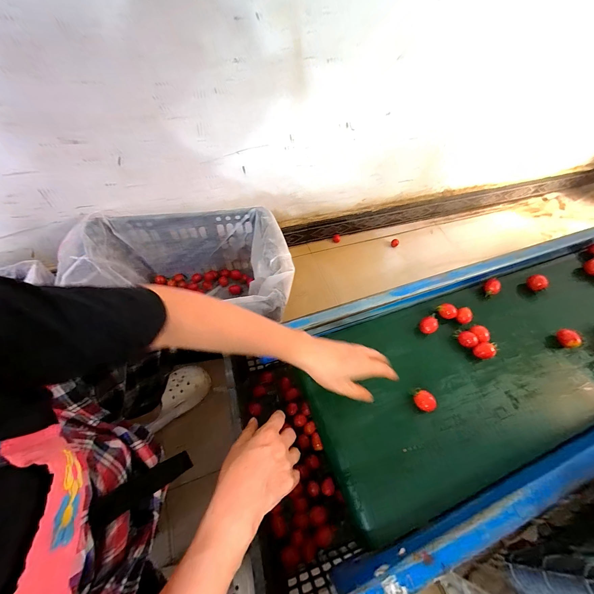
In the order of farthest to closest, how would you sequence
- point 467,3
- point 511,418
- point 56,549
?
point 467,3, point 511,418, point 56,549

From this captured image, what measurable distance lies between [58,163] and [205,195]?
30.9 centimetres

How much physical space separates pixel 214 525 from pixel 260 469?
59mm

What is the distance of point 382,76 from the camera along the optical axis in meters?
0.705

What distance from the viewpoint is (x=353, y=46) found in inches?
24.72

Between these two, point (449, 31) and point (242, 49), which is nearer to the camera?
point (242, 49)

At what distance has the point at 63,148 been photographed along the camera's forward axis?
0.531 m

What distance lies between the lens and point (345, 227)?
104.4cm

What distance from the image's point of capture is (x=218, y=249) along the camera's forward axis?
814 millimetres

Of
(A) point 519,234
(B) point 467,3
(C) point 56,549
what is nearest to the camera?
(C) point 56,549

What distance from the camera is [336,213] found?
99.1cm

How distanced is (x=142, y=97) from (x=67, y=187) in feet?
0.868

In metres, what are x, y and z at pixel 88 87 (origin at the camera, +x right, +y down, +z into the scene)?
(-0.378, -0.380, 0.482)

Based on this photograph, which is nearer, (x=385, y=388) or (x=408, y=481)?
(x=408, y=481)

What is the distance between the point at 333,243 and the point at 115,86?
0.762 m

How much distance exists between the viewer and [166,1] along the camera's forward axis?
410 millimetres

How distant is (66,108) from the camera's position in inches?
19.25

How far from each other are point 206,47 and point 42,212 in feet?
1.688

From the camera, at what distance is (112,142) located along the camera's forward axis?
56.2 cm

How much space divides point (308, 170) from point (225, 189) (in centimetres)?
26.1

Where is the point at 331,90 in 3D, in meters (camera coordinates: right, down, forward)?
(0.088, -0.529, 0.682)

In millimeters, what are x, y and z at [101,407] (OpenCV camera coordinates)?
(-288, 163, 393)

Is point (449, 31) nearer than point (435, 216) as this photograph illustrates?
Yes
